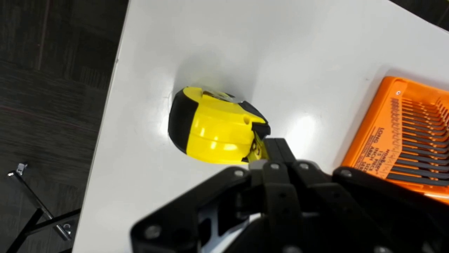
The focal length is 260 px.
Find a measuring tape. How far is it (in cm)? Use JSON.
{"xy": [219, 130], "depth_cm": 19.9}
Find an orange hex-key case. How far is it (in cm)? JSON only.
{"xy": [382, 140], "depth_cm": 30.2}
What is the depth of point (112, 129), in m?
0.261
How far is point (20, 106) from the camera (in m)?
1.273
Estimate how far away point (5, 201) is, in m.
1.477
